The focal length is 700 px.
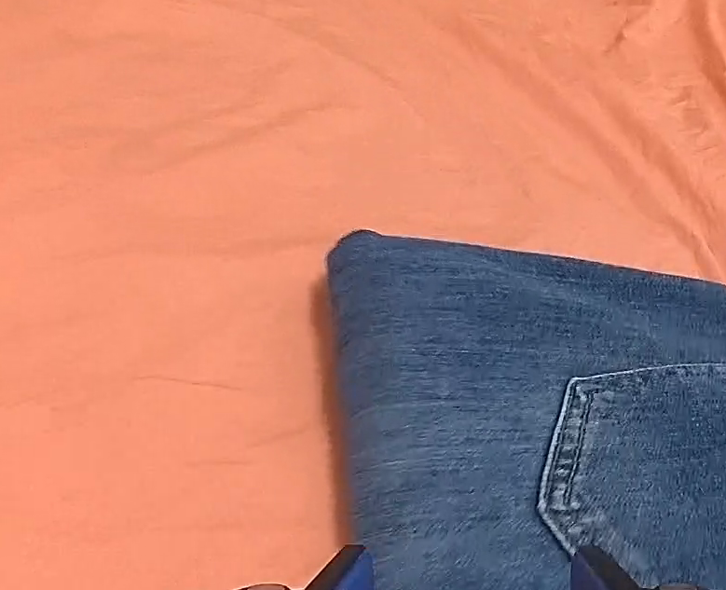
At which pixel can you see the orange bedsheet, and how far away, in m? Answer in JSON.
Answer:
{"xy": [48, 191], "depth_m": 0.356}

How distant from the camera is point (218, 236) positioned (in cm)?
34.8

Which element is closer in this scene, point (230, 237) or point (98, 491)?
point (98, 491)

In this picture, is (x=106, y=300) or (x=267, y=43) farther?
(x=267, y=43)

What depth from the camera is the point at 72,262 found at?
12.61 inches

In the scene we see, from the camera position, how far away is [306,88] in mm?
473

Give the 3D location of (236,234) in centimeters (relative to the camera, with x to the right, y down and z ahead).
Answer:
(-6.5, -3.1, 35.2)

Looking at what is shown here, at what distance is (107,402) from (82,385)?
14 millimetres

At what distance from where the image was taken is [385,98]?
1.563 ft

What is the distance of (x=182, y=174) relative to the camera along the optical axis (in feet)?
1.259

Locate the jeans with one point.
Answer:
(616, 444)

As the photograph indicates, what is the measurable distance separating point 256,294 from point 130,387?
0.076 m

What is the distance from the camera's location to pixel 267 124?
1.429ft

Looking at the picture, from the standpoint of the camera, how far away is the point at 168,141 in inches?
15.93

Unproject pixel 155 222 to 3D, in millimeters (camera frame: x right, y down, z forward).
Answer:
(-107, -39, 349)

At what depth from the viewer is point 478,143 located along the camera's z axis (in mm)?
451

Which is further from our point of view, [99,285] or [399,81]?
[399,81]

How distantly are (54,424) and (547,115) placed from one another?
1.292ft

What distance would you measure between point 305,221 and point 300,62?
7.20 inches
